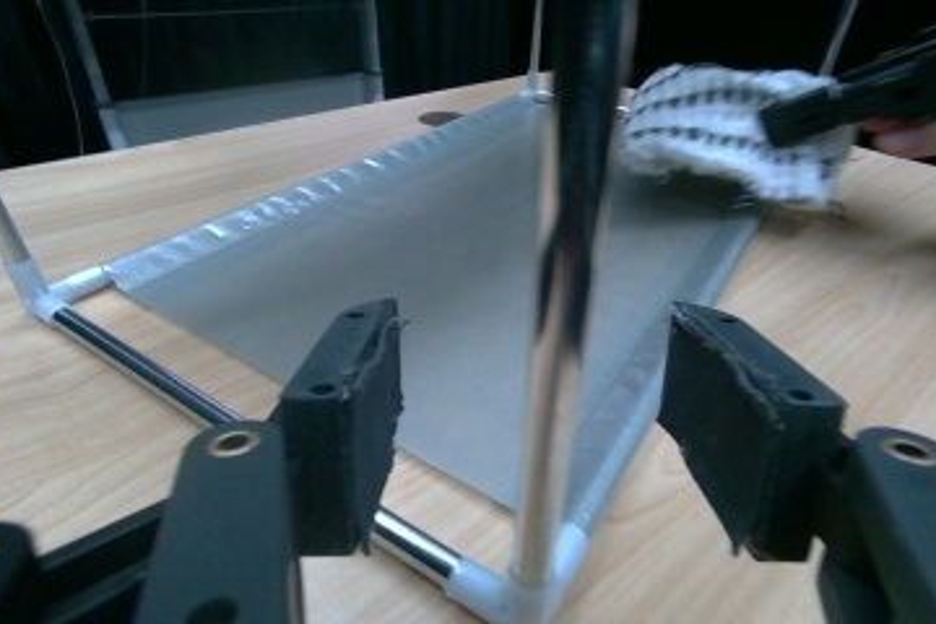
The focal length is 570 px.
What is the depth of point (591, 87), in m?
0.082
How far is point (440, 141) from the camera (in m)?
0.475
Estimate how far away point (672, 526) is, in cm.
18.2
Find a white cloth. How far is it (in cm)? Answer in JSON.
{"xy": [695, 131], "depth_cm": 35.4}
